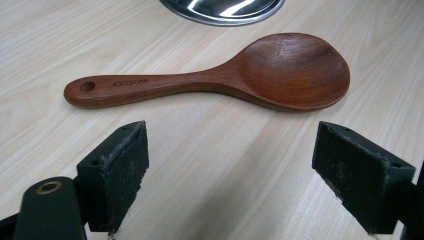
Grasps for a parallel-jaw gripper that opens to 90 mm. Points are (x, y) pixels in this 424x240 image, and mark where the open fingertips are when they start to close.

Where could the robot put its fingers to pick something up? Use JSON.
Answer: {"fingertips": [[247, 41], [275, 126]]}

